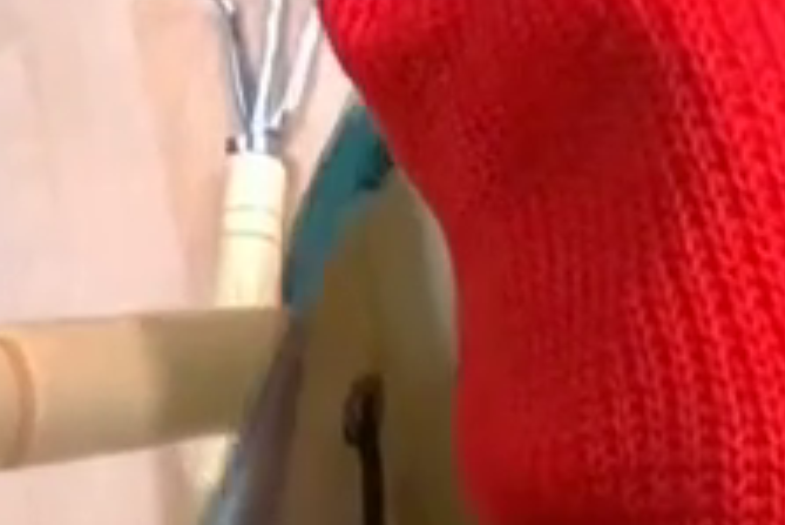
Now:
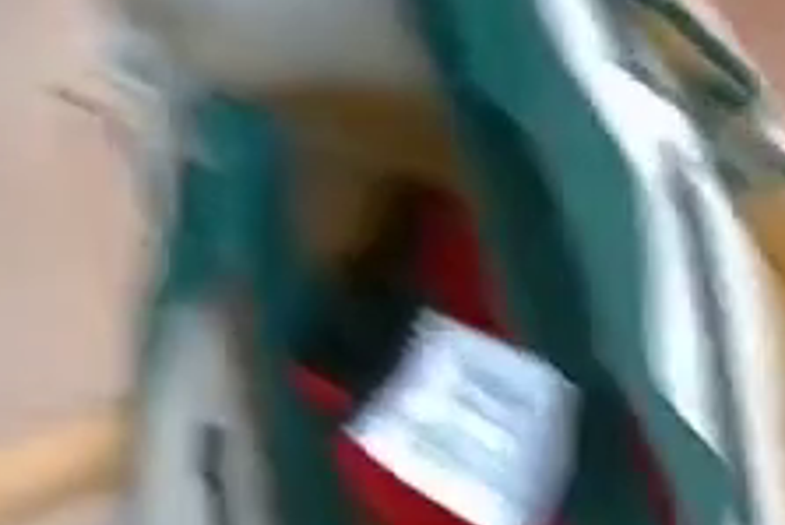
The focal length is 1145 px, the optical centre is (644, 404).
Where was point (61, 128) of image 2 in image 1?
[155, 4]
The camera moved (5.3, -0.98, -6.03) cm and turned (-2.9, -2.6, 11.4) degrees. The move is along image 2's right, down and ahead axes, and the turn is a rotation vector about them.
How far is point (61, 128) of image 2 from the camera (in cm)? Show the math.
Match in image 1: (155, 4)
Lens distortion: small
With the camera's turn undone = (155, 4) rotated by (2.9, 2.6, -11.4) degrees = (133, 47)
Parallax in y = 47 − 128 = -81 px
Pixels from centre = 47 − 404 = -357 px
Depth = (focal length × move down − pixels from centre × move ahead) / parallax = (1145 × (-0.98) − (-357) × (-6.03)) / (-81) = (-1122.1 − 2152.71) / (-81) = -3274.81 / (-81) = 40.4 cm
